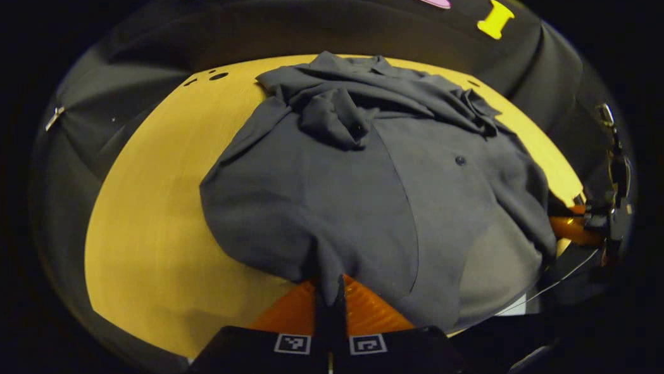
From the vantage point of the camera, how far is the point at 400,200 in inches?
6.97

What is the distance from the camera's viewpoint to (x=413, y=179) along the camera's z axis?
7.60 inches

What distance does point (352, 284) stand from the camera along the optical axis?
117 millimetres

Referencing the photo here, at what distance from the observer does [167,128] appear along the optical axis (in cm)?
25.6

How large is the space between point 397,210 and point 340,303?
0.104m

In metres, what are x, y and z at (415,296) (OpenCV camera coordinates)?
(0.063, 0.092, 0.121)

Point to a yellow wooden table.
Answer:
[148,229]

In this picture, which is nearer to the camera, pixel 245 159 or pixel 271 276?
pixel 271 276

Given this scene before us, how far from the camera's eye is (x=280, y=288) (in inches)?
4.99

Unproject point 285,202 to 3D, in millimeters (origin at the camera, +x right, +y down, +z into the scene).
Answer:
(-38, 14, 165)

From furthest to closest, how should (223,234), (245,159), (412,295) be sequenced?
1. (245,159)
2. (223,234)
3. (412,295)

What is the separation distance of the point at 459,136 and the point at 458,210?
0.460 feet

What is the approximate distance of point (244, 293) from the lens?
0.396 feet

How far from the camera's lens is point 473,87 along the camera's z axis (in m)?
0.493

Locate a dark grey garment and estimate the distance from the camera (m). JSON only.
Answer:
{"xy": [356, 203], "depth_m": 0.174}

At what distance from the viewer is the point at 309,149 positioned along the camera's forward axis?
21.3 centimetres

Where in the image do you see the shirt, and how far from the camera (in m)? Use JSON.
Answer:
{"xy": [369, 177], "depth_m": 0.193}

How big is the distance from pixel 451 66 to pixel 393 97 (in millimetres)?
640

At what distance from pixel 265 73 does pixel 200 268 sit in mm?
383

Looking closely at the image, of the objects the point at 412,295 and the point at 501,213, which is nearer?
the point at 412,295
